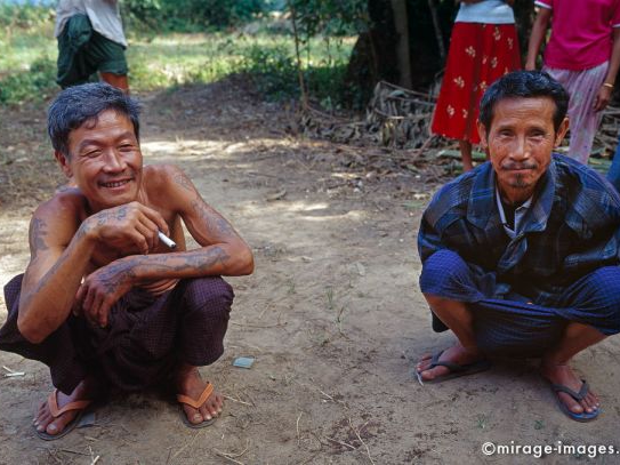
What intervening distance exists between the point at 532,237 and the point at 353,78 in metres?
6.03

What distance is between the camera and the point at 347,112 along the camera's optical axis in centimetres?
768

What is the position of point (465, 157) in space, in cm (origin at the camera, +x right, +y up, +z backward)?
(118, 57, -484)

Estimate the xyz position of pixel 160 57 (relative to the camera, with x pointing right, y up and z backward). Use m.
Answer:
(-2.77, 3.24, -11.79)

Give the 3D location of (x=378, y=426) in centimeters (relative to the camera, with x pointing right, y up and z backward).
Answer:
(24, -68, -224)

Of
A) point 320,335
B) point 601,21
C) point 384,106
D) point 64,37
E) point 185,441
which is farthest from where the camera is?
point 384,106

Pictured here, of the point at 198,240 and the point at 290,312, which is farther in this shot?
the point at 290,312

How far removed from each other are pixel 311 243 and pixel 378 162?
1.98 m

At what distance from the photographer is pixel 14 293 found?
7.01 feet

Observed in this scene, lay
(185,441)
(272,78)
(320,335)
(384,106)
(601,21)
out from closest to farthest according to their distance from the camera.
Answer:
(185,441) → (320,335) → (601,21) → (384,106) → (272,78)

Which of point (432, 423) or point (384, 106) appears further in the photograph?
point (384, 106)

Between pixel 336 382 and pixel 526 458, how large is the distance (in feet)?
2.51

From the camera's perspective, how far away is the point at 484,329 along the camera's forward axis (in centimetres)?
234

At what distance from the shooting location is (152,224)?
6.38 ft

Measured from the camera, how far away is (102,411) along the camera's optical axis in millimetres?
2340

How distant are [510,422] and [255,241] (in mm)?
2168

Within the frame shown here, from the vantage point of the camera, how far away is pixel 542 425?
2192 millimetres

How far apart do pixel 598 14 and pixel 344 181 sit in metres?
2.23

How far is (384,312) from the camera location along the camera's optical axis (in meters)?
3.07

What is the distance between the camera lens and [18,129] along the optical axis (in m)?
7.16

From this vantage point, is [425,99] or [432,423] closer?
[432,423]

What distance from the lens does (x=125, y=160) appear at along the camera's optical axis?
211cm

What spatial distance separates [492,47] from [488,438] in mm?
3346
